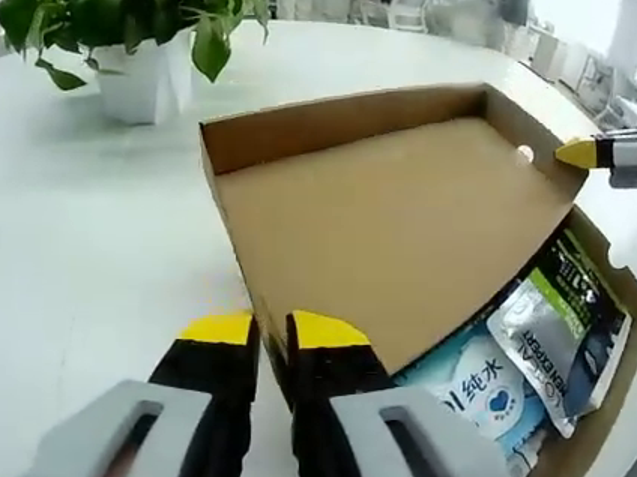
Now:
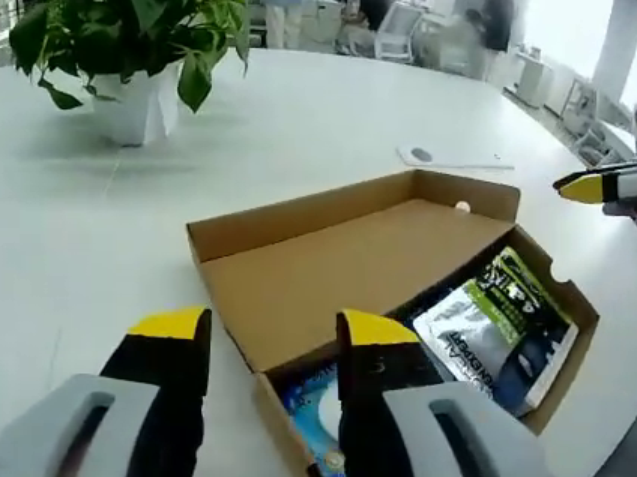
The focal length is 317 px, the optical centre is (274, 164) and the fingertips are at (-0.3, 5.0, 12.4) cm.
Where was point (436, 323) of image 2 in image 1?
[508, 321]
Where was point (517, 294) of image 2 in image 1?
[580, 283]
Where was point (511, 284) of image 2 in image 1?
[573, 271]
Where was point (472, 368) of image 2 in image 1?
[545, 371]
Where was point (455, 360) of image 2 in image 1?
[529, 363]
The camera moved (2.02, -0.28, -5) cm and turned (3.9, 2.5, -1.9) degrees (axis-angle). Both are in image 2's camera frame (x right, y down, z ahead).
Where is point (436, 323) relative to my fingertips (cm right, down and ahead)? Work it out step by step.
In image 1: (508, 321)
Lens distortion: too large to triangulate
Estimated depth ≈ 19.2 cm
Right of the camera ≈ 12.1 cm
Down from the camera ≈ 11.8 cm
Offset = (right, down, depth) - fingertips = (12.1, 11.8, 19.2) - (-0.3, 5.0, 12.4) = (12.4, 6.8, 6.8) cm
Between the fingers? no
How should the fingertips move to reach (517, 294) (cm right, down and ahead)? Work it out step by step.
In image 1: (580, 283)
Lens distortion: too large to triangulate
Estimated depth ≈ 20.7 cm
Right of the camera ≈ 22.2 cm
Down from the camera ≈ 11.9 cm
Offset = (right, down, depth) - fingertips = (22.2, 11.9, 20.7) - (-0.3, 5.0, 12.4) = (22.5, 6.9, 8.3) cm
Between the fingers? no
